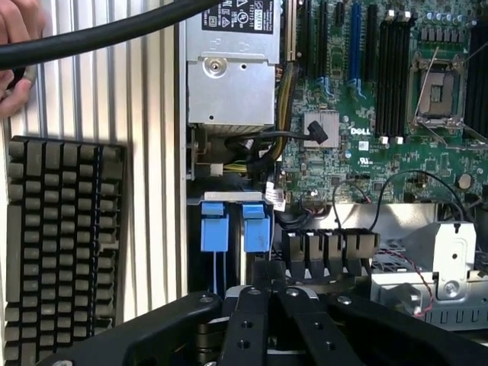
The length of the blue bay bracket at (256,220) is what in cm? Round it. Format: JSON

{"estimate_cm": 4}

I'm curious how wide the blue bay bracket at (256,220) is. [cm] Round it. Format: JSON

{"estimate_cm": 2}

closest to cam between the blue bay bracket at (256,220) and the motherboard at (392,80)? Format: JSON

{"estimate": "blue bay bracket"}

